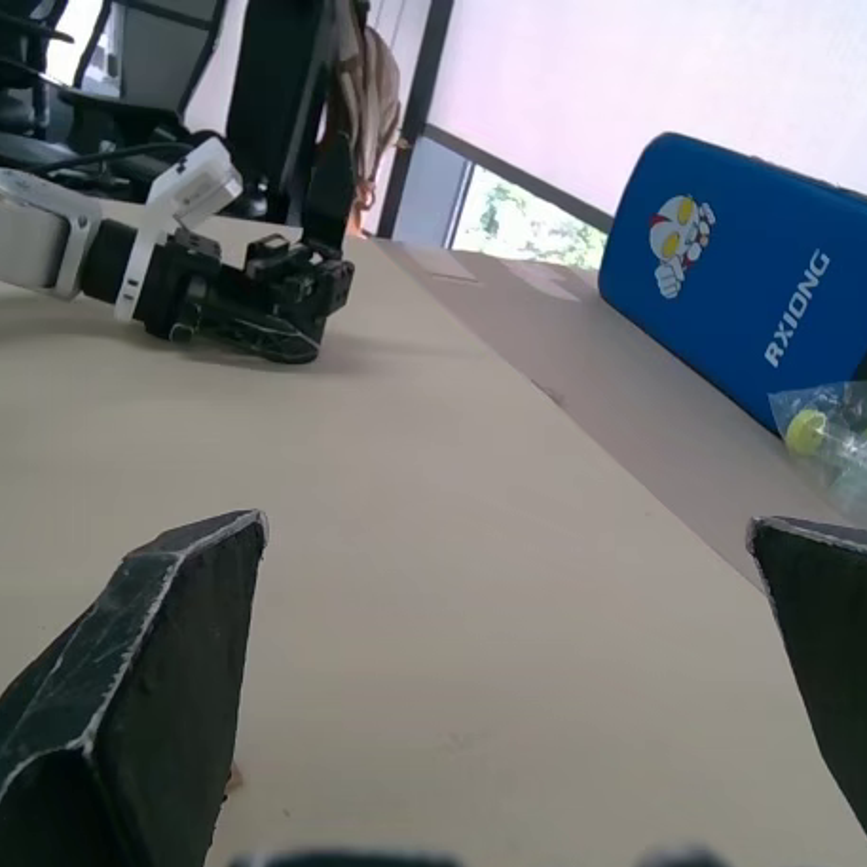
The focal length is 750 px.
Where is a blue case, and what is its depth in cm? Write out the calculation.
Position in the image: (780, 279)
Edge pixels: (751, 414), (826, 184)
Size in pixels = sqrt((826 - 751)^2 + (414 - 184)^2) = 242 px
Physical size ≈ 19.5 cm
Distance = focal length * physical size / size in pixels = 750 * 19.5 / 242 = 60.4 cm
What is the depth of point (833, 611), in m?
0.084
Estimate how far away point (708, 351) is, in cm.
68.7
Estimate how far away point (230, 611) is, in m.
0.092
